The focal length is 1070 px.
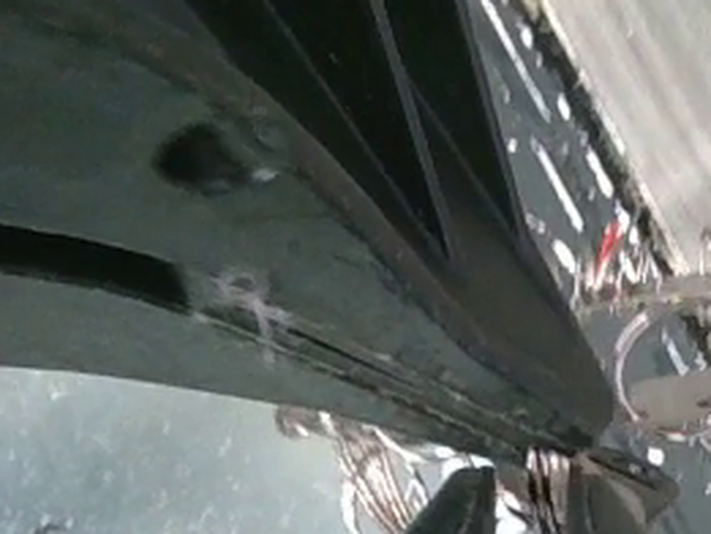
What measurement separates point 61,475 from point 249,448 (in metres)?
0.126

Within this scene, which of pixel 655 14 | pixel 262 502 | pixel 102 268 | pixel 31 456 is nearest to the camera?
pixel 102 268

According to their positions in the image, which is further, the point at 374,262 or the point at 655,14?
the point at 655,14

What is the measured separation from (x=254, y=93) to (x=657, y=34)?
0.341 metres

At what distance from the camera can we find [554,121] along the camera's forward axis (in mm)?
418

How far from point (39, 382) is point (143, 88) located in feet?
1.771

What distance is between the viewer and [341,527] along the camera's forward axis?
1.641 ft

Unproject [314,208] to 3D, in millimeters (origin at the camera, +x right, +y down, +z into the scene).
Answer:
(-3, -5, 91)

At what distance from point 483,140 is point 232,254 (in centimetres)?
5.2

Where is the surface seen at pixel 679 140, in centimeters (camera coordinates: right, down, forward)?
(12.1, -4.8, 39.2)

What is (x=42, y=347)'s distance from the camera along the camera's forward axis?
99 mm

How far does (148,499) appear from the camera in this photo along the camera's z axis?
560 mm

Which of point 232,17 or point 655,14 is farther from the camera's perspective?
point 655,14

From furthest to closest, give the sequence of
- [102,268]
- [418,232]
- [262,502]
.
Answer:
[262,502] > [418,232] > [102,268]

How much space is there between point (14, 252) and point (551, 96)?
1.155 feet

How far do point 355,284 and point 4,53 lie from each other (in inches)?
1.77

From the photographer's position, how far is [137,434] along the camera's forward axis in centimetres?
55.7

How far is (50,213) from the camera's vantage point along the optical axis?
8.1 centimetres

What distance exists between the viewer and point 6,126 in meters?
0.069

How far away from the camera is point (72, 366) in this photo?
0.104 meters

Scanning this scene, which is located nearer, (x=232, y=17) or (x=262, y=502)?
(x=232, y=17)

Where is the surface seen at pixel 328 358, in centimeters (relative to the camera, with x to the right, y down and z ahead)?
(-0.2, 0.9, 11.1)

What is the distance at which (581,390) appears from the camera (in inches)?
5.12
